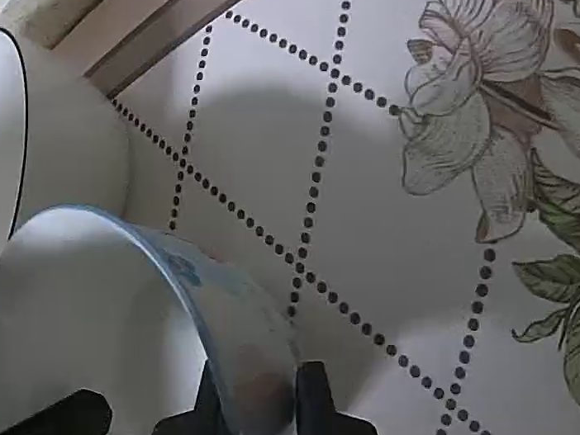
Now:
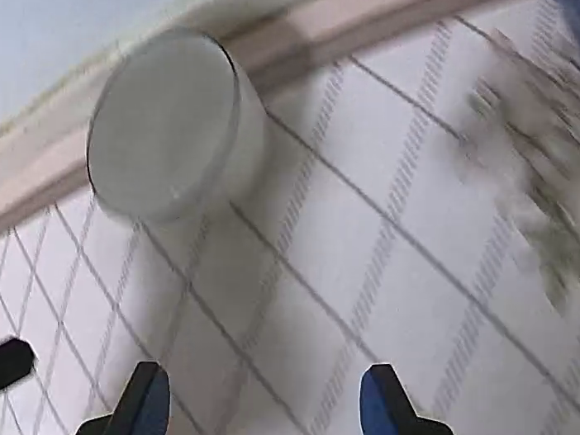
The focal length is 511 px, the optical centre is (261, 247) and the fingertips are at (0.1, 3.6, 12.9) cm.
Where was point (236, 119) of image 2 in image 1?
[31, 146]
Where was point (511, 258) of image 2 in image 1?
[501, 315]
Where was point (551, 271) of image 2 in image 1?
[569, 333]
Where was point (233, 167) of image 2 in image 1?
[54, 202]
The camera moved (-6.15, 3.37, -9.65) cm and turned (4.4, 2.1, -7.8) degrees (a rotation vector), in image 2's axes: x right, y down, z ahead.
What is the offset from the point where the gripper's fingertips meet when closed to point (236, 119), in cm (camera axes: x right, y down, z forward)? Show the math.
Same point in image 1: (31, 146)
Lens distortion: noticeable, but triangulation still works here
With the camera's turn undone = (31, 146) rotated by (-4.4, -2.1, 7.8) degrees = (25, 153)
Shift in x = 25 - 236 = -211 px
Pixels from centre = 25 - 261 = -236 px
Depth = (focal length * move right - pixels from centre * move ahead) / shift = (511 * (-6.15) - (-236) * (-9.65)) / (-211) = (-3142.65 - 2277.4) / (-211) = -5420.05 / (-211) = 25.7 cm
Right of the camera: about -1.3 cm
Down from the camera: about -6.6 cm
Offset = (right, down, depth) - fingertips = (-1.3, -6.6, 25.7) - (0.1, 3.6, 12.9) = (-1.4, -10.2, 12.8) cm
Is that point where the fingertips would close? no
